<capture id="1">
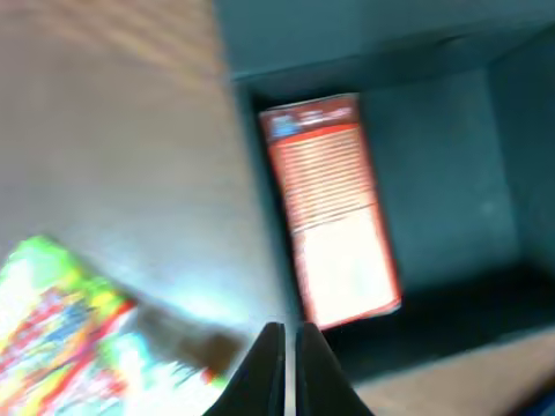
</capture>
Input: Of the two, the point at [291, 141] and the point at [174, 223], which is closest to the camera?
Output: the point at [291, 141]
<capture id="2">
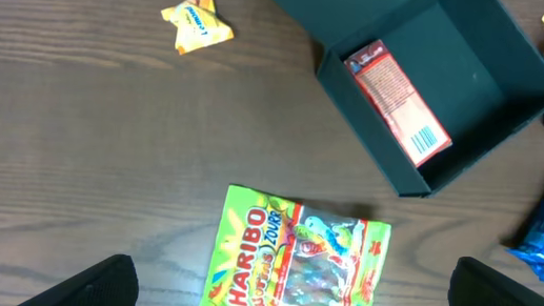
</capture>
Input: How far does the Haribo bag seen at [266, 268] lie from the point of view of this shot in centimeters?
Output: roughly 36.5 centimetres
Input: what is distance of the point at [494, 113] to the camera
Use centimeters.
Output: roughly 42.2 centimetres
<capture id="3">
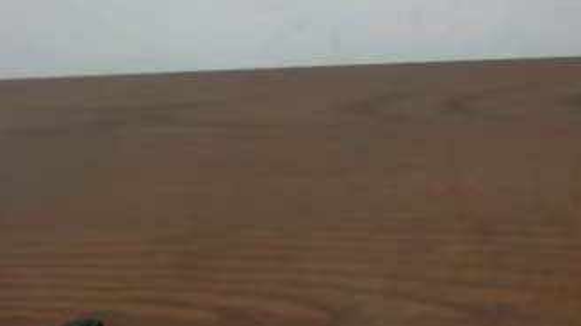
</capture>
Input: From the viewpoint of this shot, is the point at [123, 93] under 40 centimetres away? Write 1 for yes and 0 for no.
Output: 0
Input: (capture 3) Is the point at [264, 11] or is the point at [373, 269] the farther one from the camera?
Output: the point at [264, 11]
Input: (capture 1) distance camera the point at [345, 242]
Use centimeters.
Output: roughly 23.7 centimetres
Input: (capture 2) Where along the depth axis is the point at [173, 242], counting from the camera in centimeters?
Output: roughly 39.3 centimetres
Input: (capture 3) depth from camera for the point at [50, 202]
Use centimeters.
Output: roughly 46.9 centimetres
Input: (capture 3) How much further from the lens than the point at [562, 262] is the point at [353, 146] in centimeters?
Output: roughly 14.6 centimetres
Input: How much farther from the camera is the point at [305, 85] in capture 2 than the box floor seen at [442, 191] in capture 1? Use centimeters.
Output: 13.2 centimetres
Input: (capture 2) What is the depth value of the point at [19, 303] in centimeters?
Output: roughly 38.2 centimetres
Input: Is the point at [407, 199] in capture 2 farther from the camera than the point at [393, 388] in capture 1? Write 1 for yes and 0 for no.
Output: 1
